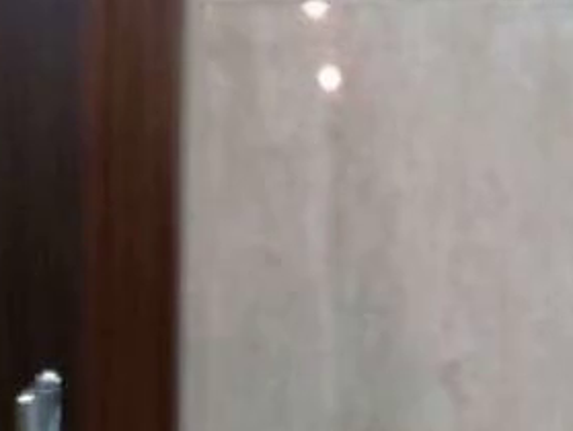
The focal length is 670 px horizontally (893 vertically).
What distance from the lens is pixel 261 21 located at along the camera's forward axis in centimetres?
39.5

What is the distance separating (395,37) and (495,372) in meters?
0.16

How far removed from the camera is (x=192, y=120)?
0.40 m

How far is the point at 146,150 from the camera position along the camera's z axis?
1.234 ft

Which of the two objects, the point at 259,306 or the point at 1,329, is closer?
the point at 259,306

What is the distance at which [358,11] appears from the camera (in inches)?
15.38

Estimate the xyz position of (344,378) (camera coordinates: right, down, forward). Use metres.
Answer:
(0.034, 0.071, 0.377)

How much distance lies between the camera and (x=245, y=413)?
38.1 cm

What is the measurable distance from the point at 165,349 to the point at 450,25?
21.4cm

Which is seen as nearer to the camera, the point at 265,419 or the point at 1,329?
the point at 265,419

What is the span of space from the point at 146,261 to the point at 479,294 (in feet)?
0.62

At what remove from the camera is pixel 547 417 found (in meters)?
0.36

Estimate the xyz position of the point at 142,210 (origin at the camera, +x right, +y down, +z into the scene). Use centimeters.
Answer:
(-7.9, -0.2, 37.4)

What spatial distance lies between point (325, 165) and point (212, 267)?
0.08m

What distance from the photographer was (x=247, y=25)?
396 millimetres

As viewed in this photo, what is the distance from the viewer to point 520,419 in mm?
366

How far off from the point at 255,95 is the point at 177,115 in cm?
4.7

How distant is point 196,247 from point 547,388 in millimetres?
212

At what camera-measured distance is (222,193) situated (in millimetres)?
391

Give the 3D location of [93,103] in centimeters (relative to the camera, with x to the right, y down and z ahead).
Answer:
(-10.9, -4.7, 39.0)
